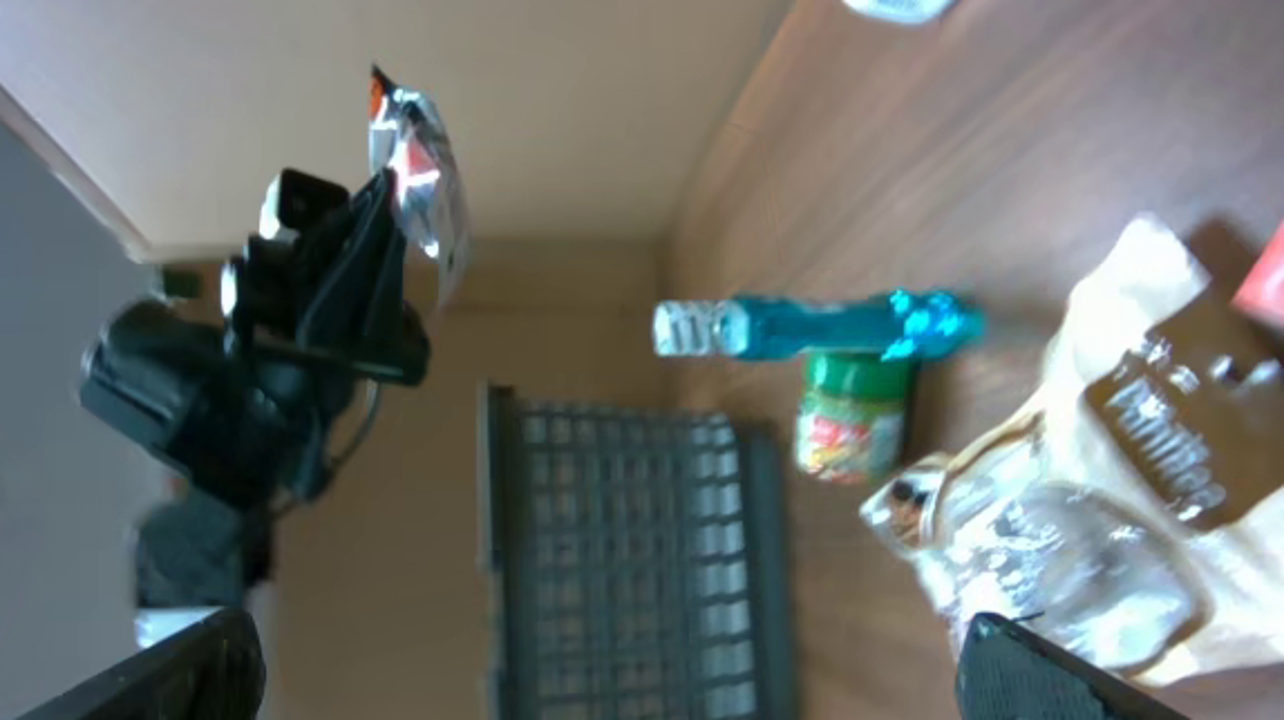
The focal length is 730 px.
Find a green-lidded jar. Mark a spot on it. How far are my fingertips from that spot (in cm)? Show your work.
Where the fingertips would meet: pixel (608, 644), depth ~ 9.5 cm
Green-lidded jar: pixel (848, 439), depth ~ 45.4 cm
Forward = object depth - fingertip depth = 45.4 - 9.5 = 35.9 cm
Right of the fingertips ~ 15.0 cm
Down from the fingertips ~ 0.3 cm
Distance = sqrt(forward**2 + right**2 + down**2) = sqrt(35.9**2 + 15.0**2 + 0.3**2) = 38.9 cm
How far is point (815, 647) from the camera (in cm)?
62.8
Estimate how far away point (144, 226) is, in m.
1.065
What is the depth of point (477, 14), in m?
0.662
